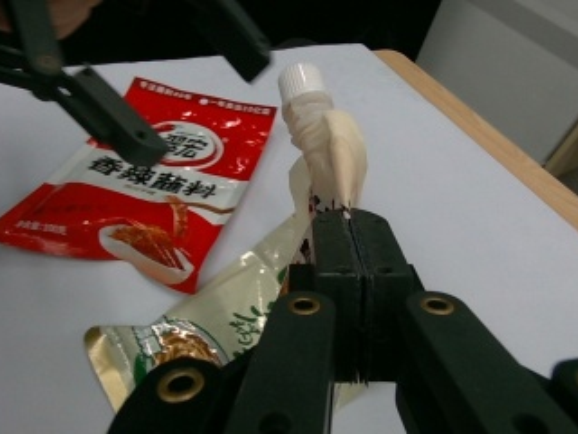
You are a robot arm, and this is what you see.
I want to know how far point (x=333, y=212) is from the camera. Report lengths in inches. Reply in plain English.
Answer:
The range from the camera to point (x=333, y=212) is 4.5 inches.
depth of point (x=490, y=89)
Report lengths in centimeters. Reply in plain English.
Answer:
Seen from the camera, point (x=490, y=89) lies at a depth of 143.7 centimeters.
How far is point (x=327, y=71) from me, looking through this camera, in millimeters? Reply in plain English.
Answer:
Looking through the camera, point (x=327, y=71) is about 528 millimeters away.
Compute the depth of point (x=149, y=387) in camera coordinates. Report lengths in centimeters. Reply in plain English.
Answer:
Point (x=149, y=387) lies at roughly 5.7 centimeters from the camera.
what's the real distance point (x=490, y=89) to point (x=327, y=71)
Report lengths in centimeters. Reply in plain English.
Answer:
The segment joining point (x=490, y=89) and point (x=327, y=71) has a length of 118.8 centimeters.
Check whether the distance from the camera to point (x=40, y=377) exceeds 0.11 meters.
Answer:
yes
